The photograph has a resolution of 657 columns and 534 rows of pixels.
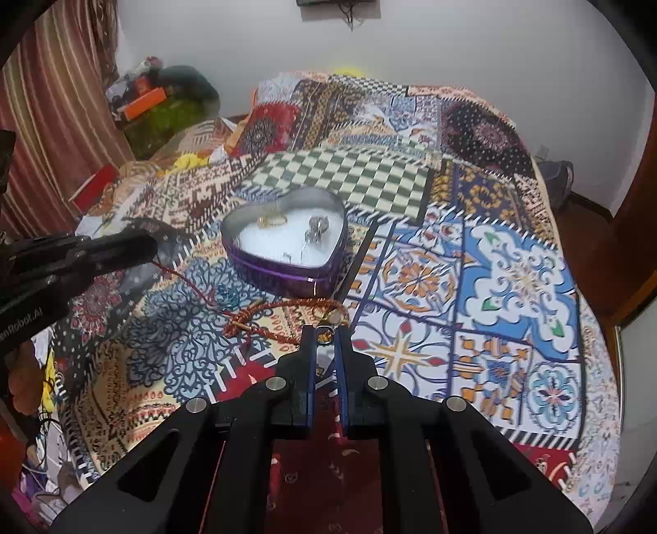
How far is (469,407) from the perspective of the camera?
0.201 feet

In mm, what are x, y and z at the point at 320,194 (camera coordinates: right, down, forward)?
(0, -67, 215)

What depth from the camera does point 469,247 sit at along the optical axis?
0.197 m

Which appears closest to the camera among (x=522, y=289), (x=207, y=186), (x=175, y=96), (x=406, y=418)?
(x=406, y=418)

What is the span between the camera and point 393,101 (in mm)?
581

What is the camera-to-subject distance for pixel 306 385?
80 millimetres

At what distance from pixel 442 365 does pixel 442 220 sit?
0.483ft

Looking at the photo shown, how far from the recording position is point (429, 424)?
61mm

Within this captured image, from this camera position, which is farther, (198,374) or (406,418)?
(198,374)

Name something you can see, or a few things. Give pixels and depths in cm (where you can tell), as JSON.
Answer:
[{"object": "patchwork bedspread", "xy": [493, 267], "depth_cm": 18.2}, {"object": "orange box", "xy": [144, 103], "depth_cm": 97.7}, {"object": "red-and-gold cord bracelet", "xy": [283, 316]}, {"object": "purple heart-shaped tin", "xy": [288, 271], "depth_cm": 15.8}, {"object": "gold ring", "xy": [272, 221]}]

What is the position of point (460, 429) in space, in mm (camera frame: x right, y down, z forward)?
(39, 44, 53)

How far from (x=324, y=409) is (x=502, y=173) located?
574 mm

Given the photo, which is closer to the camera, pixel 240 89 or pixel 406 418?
pixel 406 418

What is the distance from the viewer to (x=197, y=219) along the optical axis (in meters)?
0.270

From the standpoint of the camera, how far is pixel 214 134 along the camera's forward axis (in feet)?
2.908

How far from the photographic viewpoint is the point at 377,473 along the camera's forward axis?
0.081 metres

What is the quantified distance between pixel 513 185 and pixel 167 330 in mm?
608

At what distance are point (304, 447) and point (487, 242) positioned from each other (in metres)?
0.219
